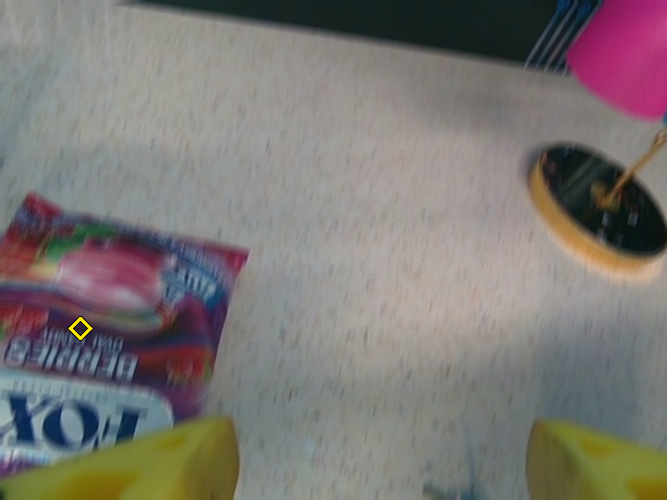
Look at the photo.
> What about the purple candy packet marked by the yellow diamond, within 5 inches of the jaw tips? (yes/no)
No.
